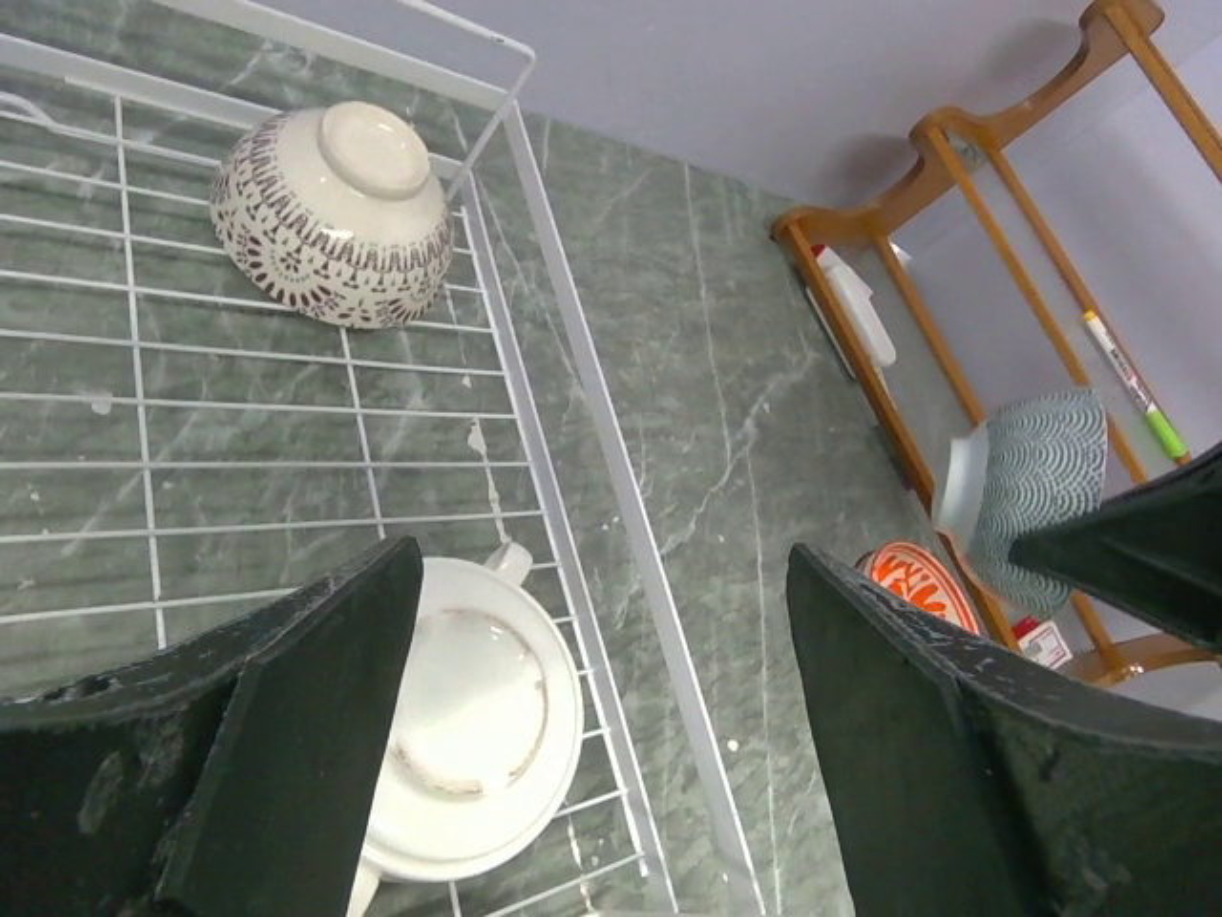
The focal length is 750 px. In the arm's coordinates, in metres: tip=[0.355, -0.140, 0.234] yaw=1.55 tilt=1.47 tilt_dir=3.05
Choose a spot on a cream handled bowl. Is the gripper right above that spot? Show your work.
Cream handled bowl: at (468, 734)
Going straight down, the gripper lands at: (319, 754)
Error right in the picture ≈ 0.024 m
Error up in the picture ≈ -0.007 m (measured parallel to the ground, though from here the point appears above the landing spot)
Picture right, in the arm's axes = (cos(yaw), sin(yaw)) = (cos(1.55), sin(1.55)) = (0.021, 1.000)
Picture up, in the arm's axes = (-sin(yaw), cos(yaw)) = (-1.000, 0.021)
Move = error right * picture right + error up * picture up = 0.024 * (0.021, 1.000) + (-0.007) * (-1.000, 0.021) = (0.008, 0.024) m
Goal = tip + move = (0.355, -0.140) + (0.008, 0.024) = (0.363, -0.116) m
Length of the move = sqrt(0.008^2 + 0.024^2) = 0.025 m
Lined up (within 0.02 m)? 0.025 >= 0.02, so no
